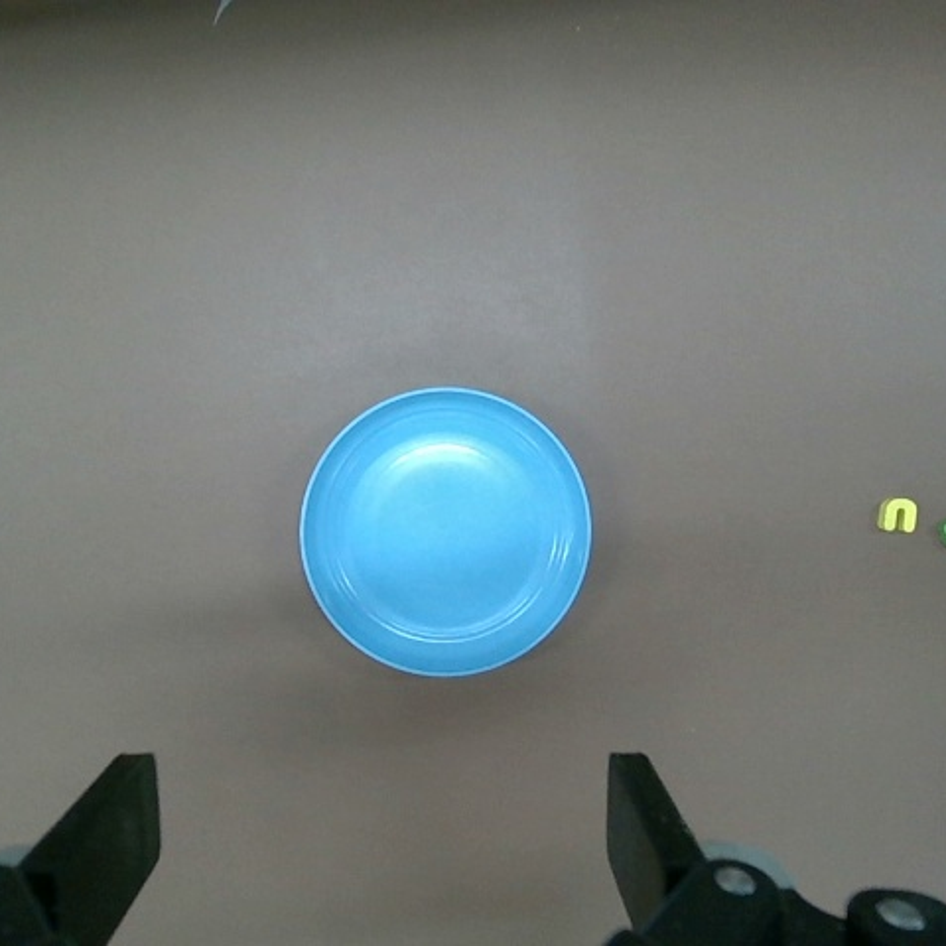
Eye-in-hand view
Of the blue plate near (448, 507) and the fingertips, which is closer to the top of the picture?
the blue plate near (448, 507)
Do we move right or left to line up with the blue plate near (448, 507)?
right
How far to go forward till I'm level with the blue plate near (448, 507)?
37.5 centimeters
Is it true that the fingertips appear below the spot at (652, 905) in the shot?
no
